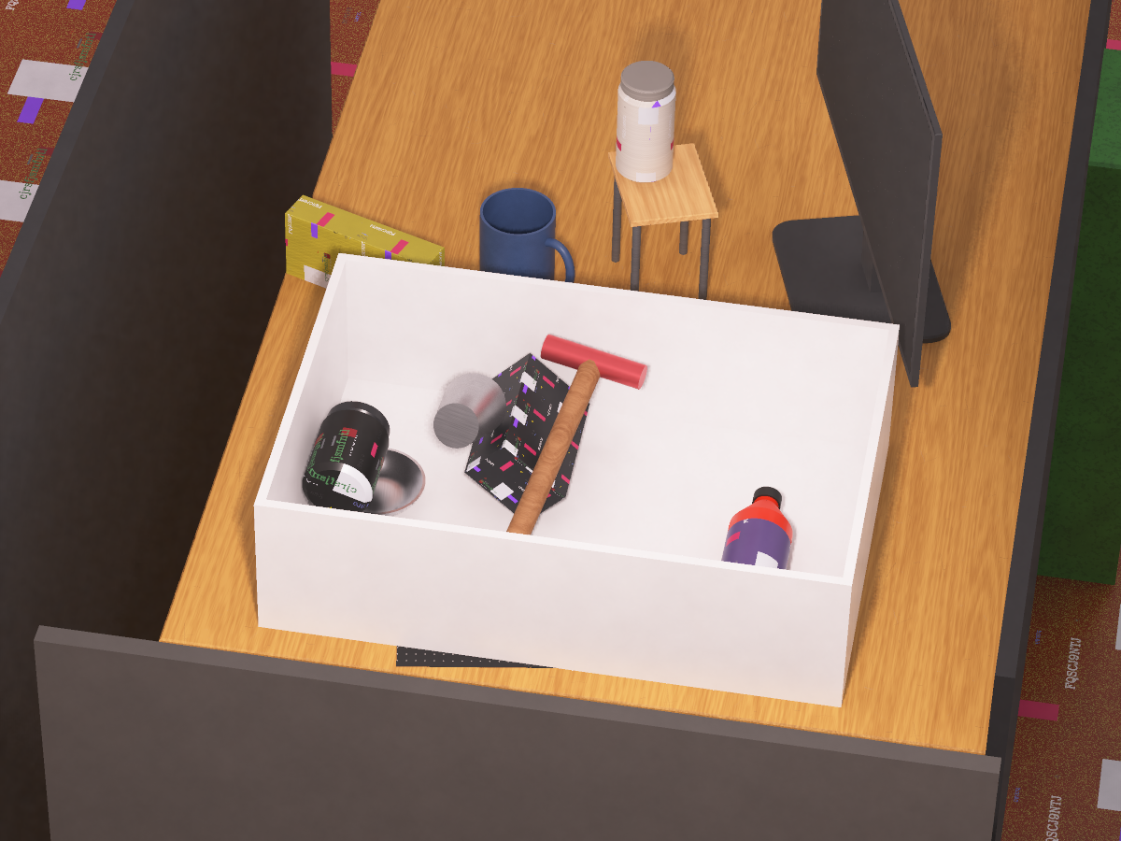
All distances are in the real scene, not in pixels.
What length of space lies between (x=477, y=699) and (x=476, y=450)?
27.53 inches

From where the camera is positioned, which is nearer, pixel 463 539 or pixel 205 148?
pixel 463 539

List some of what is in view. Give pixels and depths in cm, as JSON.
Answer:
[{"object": "cup", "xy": [469, 410], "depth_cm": 449.4}, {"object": "hammer", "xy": [569, 417], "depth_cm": 458.9}]

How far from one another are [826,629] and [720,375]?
423 millimetres

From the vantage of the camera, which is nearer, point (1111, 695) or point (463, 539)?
point (463, 539)

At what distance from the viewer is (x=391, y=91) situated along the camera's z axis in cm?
517.4

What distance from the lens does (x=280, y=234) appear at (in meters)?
6.10

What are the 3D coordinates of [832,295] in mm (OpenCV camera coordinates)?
(302, -138, 4896)

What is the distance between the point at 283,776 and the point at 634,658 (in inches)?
20.54

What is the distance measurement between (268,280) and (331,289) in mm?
1427

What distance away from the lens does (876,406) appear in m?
4.52

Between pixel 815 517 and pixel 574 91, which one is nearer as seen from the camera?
pixel 815 517

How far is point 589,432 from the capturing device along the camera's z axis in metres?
4.73

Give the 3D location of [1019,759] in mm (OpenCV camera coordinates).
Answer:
(590, 435, 5668)

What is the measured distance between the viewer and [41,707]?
4039 millimetres

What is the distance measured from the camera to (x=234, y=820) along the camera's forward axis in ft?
13.44

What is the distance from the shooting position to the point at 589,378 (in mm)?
4611

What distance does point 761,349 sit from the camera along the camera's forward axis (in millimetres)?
4658
